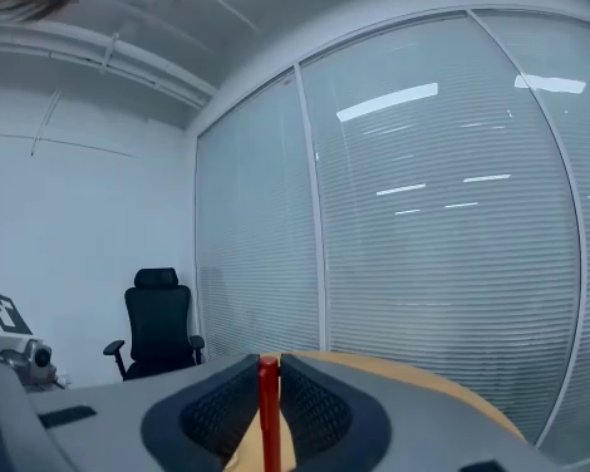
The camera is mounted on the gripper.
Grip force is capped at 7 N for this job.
Check which of the surface at [210, 182] and the slim red pen located at [268, 431] is farther from the camera. the surface at [210, 182]
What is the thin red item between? the two gripper fingers
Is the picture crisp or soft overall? Soft
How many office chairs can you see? one
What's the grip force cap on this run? The grip force cap is 7 N.
